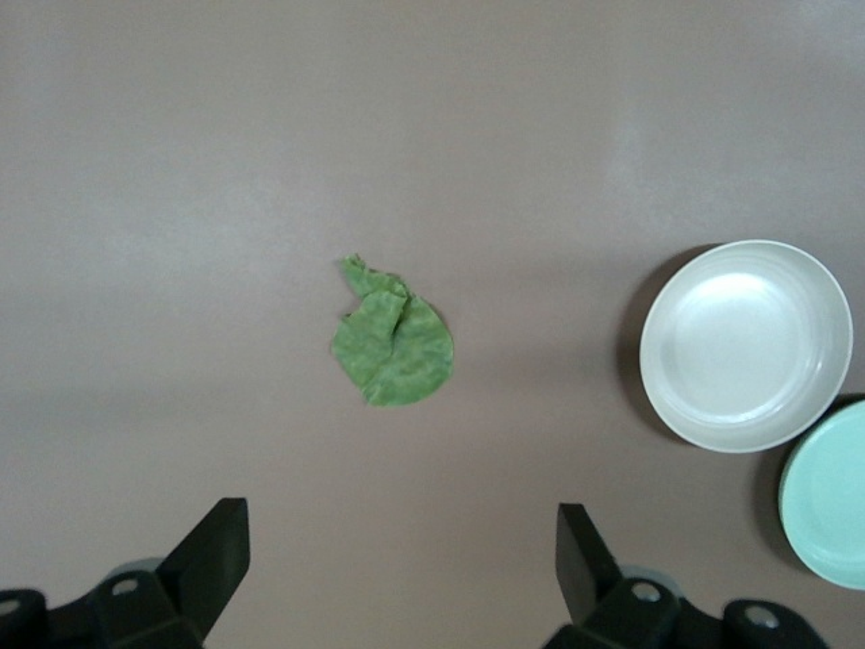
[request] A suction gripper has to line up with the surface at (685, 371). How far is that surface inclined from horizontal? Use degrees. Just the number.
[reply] 2
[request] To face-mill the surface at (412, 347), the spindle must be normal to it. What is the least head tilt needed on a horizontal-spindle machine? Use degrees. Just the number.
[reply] 87
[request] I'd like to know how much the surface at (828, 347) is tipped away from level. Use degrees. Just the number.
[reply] 24
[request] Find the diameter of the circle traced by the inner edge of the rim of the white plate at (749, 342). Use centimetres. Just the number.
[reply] 18.1
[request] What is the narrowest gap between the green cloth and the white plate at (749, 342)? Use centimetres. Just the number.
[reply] 17.3
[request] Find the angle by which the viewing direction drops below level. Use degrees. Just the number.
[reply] 82
